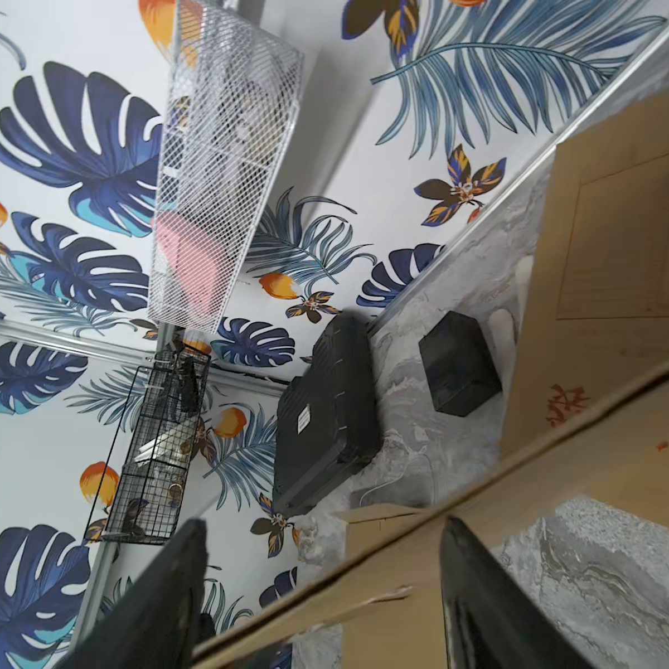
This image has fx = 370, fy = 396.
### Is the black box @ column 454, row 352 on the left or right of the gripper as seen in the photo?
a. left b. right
b

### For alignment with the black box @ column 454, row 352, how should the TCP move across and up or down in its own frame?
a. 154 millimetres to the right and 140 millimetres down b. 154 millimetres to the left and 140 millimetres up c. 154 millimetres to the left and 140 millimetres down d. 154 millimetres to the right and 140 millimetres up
a

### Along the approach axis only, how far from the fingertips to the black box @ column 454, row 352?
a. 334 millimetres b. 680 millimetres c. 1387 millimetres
a

